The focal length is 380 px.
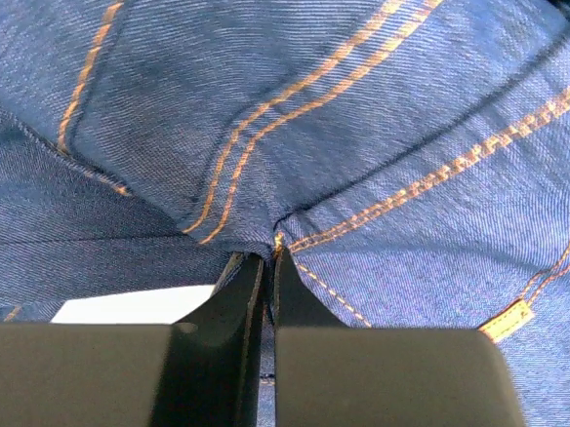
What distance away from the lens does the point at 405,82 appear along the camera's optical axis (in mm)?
109

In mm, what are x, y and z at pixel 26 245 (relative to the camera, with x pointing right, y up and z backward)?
(-93, -11, -137)

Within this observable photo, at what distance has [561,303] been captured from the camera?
156 millimetres

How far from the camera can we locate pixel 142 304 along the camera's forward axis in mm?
151

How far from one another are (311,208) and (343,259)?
2.4 centimetres

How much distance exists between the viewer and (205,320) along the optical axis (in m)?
0.081

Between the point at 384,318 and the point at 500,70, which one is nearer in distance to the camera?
the point at 500,70

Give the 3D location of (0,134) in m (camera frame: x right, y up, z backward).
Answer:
(-0.093, 0.026, -0.125)

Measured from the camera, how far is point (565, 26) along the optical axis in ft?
0.355

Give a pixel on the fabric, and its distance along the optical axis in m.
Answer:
(366, 122), 0.116 m

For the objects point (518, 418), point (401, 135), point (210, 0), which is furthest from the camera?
point (401, 135)

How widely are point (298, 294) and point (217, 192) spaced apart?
4.6 cm

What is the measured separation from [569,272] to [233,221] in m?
0.131

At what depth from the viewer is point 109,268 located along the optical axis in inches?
5.58

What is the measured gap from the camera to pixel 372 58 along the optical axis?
10.5 centimetres

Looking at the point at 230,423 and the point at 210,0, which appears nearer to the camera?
the point at 230,423

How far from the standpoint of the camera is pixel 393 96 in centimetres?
11.1

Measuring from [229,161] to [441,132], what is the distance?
0.067m
